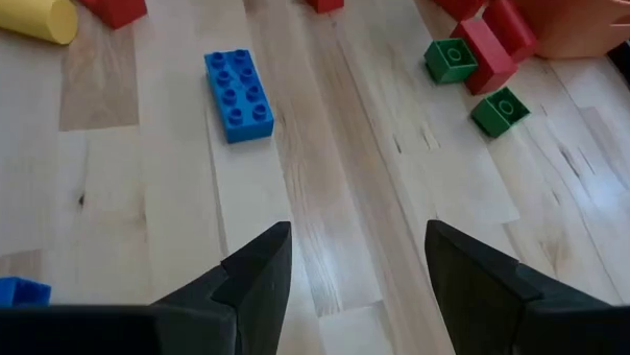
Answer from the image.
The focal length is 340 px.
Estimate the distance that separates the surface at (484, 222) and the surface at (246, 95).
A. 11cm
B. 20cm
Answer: B
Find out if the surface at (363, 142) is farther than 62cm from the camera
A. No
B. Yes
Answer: A
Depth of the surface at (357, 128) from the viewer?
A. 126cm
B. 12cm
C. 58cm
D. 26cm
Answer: D
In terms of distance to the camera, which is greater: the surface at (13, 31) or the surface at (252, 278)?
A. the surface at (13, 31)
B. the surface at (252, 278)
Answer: A
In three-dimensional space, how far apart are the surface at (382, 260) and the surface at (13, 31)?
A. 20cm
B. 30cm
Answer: B
